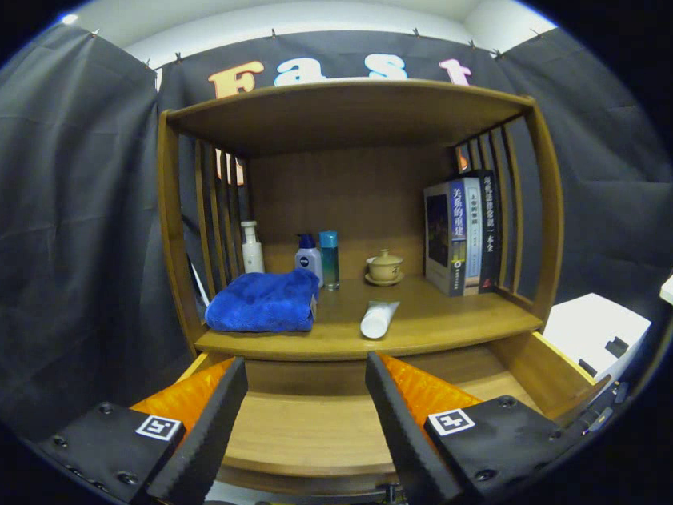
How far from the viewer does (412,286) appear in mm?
579

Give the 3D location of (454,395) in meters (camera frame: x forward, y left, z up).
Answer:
(0.091, -0.055, -0.071)

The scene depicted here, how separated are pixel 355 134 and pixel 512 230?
0.39 m

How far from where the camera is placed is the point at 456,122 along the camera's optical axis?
1.388ft

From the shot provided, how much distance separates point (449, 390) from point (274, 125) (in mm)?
501

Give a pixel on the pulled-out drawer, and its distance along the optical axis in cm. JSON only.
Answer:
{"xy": [306, 430], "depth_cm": 28.6}

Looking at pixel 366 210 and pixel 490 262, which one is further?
pixel 366 210

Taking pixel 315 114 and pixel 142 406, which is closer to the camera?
pixel 142 406

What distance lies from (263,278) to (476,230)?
424 mm

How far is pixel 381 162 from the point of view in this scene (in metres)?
0.65

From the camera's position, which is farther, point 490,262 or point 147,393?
point 147,393

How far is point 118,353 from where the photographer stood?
0.71m

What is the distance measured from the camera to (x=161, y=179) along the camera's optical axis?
0.997ft

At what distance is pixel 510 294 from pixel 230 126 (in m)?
0.62

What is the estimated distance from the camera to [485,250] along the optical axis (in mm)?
460

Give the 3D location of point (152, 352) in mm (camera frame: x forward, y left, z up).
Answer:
(903, 831, -534)

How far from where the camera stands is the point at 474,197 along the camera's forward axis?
0.44 m

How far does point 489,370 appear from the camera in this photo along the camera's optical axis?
373mm
